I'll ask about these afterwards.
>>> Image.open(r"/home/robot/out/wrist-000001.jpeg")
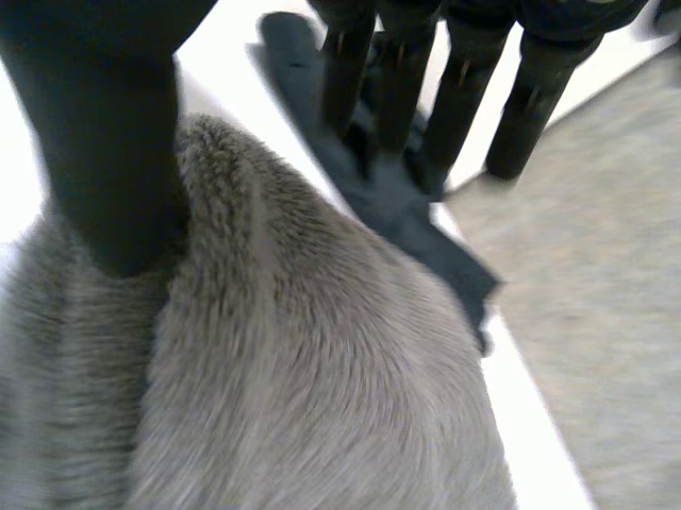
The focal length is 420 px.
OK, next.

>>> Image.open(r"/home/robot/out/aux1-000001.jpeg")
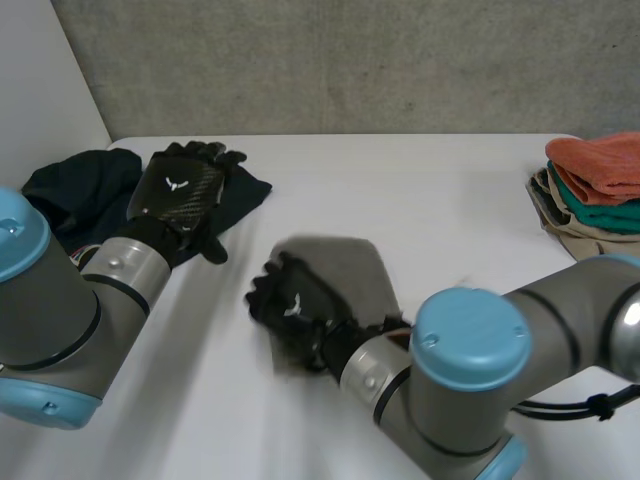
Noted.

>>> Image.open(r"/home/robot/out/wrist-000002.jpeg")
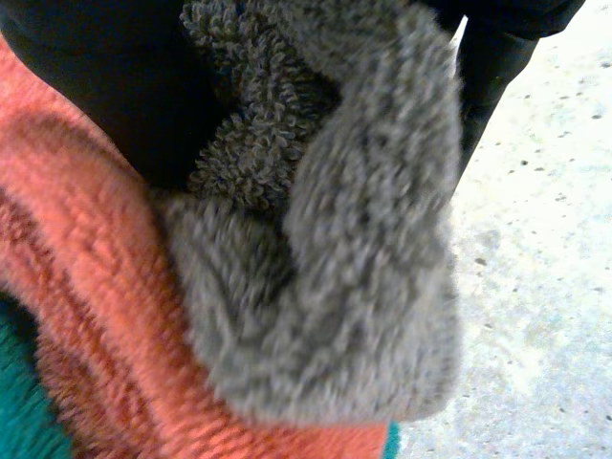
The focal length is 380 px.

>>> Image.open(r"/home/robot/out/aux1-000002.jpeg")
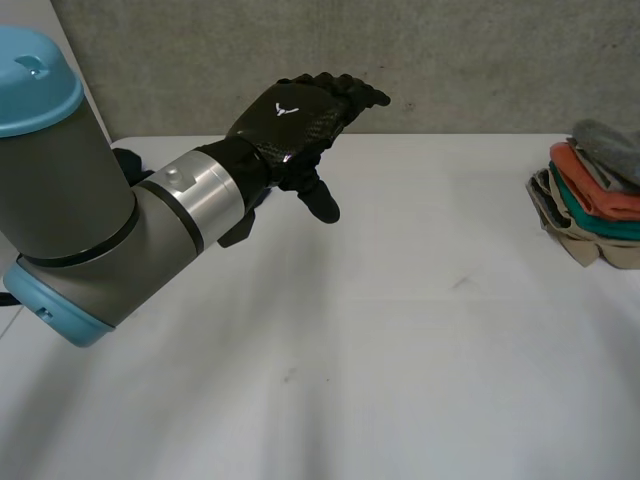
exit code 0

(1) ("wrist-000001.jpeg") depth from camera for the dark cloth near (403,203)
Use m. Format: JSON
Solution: {"result_m": 0.494}
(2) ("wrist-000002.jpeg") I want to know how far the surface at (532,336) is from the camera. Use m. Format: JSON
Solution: {"result_m": 0.461}
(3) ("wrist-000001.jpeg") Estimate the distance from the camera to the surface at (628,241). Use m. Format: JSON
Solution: {"result_m": 0.650}
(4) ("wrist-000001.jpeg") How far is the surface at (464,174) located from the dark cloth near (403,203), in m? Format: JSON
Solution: {"result_m": 0.454}
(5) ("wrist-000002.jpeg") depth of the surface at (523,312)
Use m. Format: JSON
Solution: {"result_m": 0.466}
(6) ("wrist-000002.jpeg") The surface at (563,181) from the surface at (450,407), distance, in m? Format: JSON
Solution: {"result_m": 0.322}
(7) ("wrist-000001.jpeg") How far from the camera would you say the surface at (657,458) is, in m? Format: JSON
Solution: {"result_m": 0.526}
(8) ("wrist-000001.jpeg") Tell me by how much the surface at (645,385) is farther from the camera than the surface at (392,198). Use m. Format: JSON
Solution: {"result_m": 0.091}
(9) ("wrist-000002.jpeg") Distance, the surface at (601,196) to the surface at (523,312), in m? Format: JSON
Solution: {"result_m": 0.176}
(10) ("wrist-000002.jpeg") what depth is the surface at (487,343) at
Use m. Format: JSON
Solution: {"result_m": 0.468}
